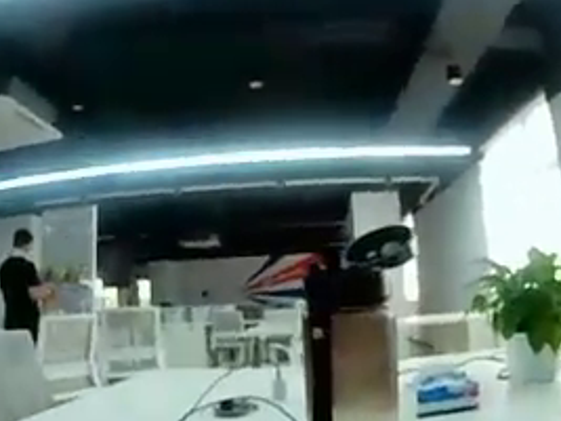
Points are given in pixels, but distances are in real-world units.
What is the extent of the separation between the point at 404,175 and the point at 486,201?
112.0cm

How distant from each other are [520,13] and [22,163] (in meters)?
4.955

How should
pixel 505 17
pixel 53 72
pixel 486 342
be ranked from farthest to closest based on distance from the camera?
pixel 486 342 → pixel 53 72 → pixel 505 17

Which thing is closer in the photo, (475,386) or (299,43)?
(475,386)

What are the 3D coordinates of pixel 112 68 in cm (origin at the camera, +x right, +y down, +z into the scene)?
(-135.5, -115.2, 327.7)

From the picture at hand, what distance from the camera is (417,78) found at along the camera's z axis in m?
3.718

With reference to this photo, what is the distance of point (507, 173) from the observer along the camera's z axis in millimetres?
4388

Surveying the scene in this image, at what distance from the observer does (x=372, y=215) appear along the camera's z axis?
578.6 cm

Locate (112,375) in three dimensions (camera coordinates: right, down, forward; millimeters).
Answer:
(-1242, 1157, 2907)

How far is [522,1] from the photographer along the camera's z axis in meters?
2.631

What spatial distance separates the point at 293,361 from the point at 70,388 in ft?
5.076

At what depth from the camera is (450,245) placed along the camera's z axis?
554.2cm

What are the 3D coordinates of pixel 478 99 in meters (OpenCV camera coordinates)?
(1.968, -1.162, 4.113)

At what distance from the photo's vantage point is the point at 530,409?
673 millimetres

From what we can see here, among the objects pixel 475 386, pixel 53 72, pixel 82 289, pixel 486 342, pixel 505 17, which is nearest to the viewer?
pixel 475 386

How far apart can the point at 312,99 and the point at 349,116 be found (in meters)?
0.544

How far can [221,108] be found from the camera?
407.8cm

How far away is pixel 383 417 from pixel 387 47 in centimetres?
342.6

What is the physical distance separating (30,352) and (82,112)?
9.400 feet

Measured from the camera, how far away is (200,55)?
3.286 metres

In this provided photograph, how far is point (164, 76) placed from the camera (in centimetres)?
349.8

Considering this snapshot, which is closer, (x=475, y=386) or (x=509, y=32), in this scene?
(x=475, y=386)

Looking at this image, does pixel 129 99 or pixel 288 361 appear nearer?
pixel 288 361
